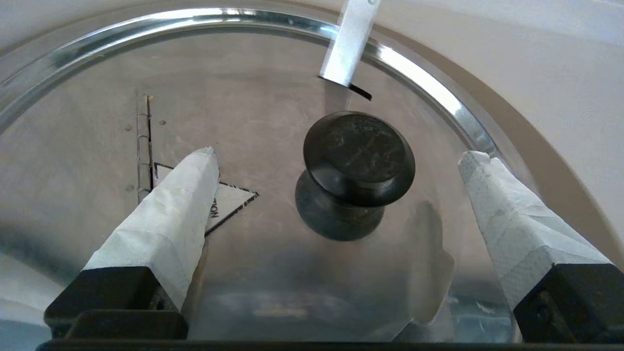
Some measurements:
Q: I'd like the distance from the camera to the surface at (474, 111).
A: It's roughly 18.3 centimeters from the lens.
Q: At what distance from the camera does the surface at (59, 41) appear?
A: Maybe 14.8 centimeters.
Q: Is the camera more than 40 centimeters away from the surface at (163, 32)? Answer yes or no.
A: No
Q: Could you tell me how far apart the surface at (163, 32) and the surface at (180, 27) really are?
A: It's about 1.0 centimeters.
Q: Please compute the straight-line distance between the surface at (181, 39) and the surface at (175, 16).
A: 1.2 centimeters
